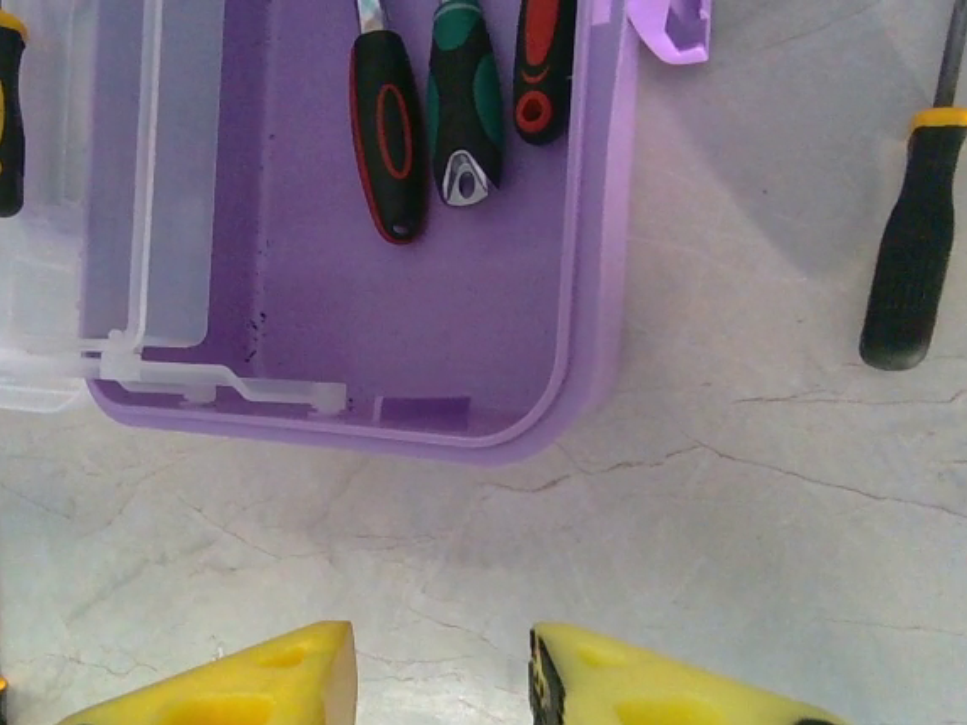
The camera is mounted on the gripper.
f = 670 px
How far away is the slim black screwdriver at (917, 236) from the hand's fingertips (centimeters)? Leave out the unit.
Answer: 14.6
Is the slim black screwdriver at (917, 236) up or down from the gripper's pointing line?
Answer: up
